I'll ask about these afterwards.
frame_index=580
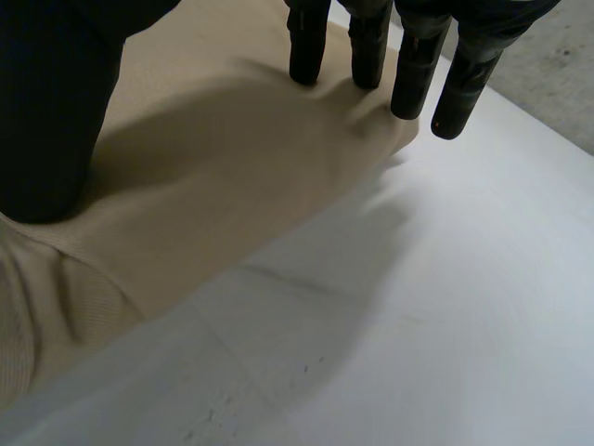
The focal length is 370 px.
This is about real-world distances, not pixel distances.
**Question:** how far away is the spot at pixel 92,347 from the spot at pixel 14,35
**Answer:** 3.1 inches.

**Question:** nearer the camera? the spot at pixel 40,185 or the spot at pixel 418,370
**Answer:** The spot at pixel 40,185.

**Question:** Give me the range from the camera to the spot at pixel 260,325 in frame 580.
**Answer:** 4.9 inches.

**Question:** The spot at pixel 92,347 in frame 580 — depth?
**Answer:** 4.0 inches.

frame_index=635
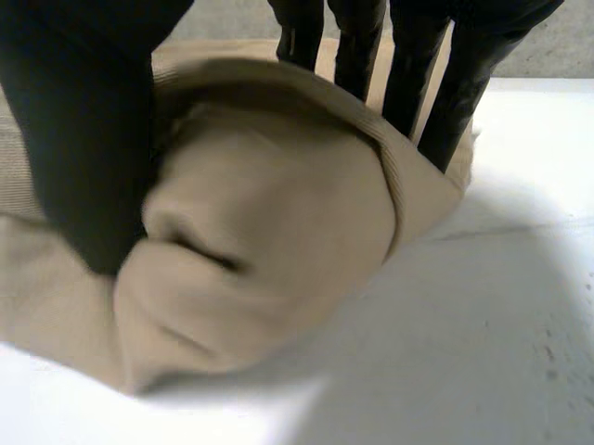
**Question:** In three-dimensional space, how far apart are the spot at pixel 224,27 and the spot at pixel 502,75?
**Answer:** 21.3 inches.

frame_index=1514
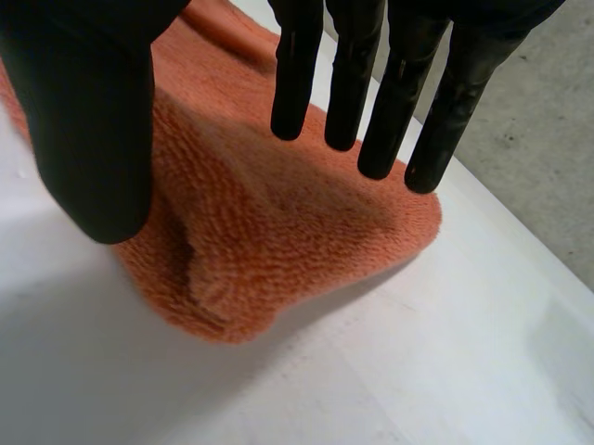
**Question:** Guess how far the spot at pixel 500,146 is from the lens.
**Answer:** 22.8 inches.

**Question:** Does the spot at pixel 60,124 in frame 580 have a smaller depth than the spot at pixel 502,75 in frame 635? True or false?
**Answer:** True.

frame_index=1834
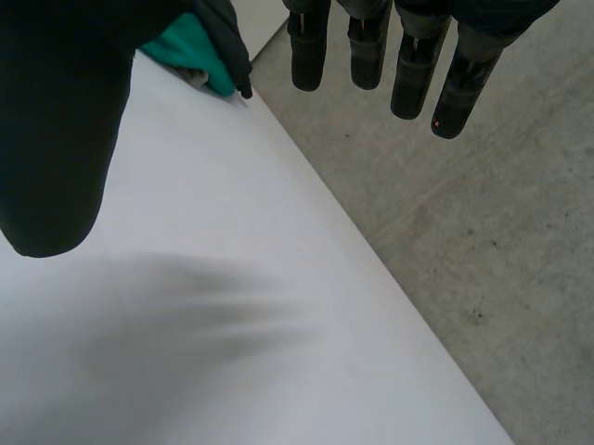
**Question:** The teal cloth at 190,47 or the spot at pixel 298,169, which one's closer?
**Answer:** The teal cloth at 190,47.

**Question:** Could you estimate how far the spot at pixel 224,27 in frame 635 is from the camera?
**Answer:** 29.9 inches.

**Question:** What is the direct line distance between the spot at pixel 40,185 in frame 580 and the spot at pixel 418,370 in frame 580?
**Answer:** 5.2 inches.

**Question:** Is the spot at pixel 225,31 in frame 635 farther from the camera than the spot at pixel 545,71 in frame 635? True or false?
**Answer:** True.

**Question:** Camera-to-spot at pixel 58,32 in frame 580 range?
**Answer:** 2.5 inches.

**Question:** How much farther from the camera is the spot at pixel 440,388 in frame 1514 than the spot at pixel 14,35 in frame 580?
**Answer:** 4.4 inches.

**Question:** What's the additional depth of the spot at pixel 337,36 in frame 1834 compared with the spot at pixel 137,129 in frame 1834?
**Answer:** 19.2 inches.

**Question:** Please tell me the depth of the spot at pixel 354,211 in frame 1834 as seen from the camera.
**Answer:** 28.8 inches.

